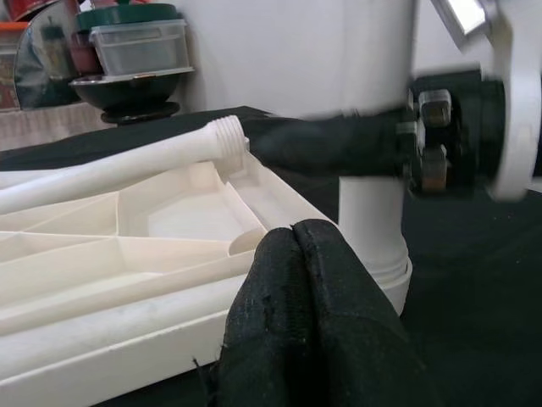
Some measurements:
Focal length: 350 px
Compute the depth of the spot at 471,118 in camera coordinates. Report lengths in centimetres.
about 13.3 centimetres

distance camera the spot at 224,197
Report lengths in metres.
about 0.324 metres

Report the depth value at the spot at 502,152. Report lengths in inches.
about 5.2 inches

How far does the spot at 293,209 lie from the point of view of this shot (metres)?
about 0.273 metres

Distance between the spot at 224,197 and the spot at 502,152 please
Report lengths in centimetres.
about 23.6 centimetres

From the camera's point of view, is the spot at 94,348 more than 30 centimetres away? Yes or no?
no

